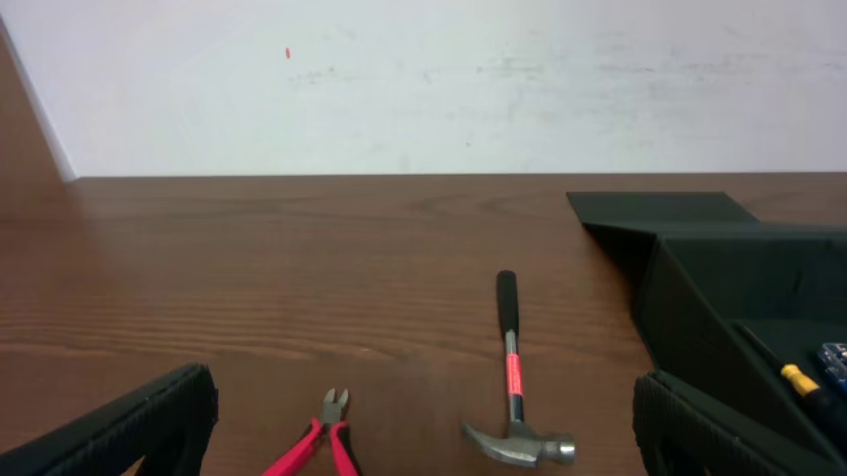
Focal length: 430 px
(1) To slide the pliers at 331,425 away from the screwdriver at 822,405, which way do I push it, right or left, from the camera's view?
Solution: Left
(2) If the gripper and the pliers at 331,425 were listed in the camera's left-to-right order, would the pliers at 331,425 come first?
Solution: Yes
